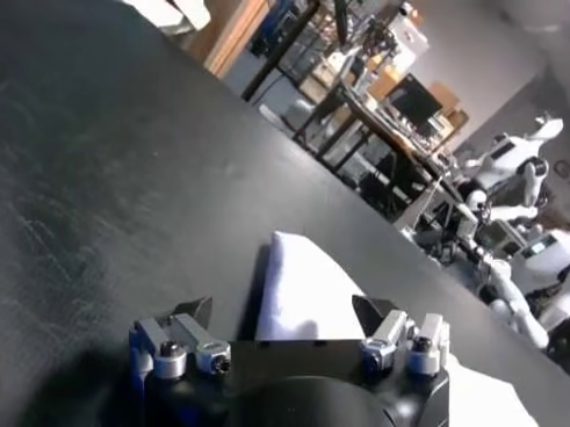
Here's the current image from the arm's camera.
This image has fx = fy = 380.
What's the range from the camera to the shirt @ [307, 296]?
Somewhere near 275 mm.

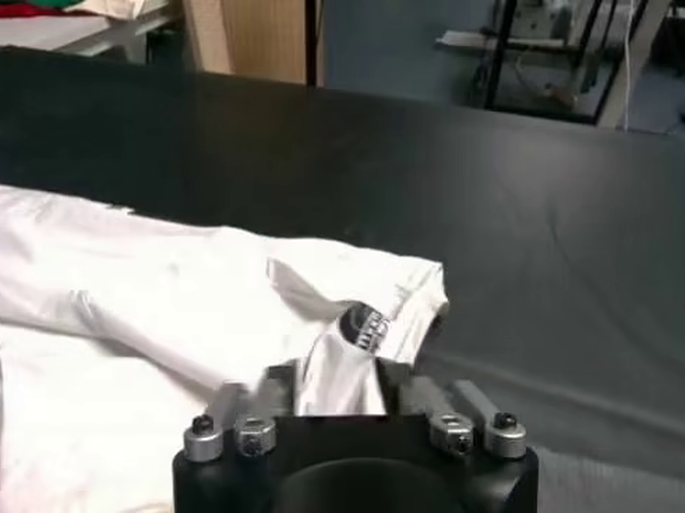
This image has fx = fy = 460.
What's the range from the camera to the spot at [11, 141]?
Somewhere near 482 mm.

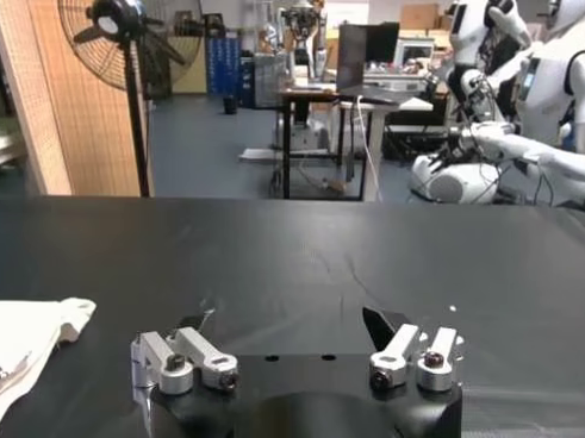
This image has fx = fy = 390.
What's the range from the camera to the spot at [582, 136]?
Somewhere near 1410 mm.

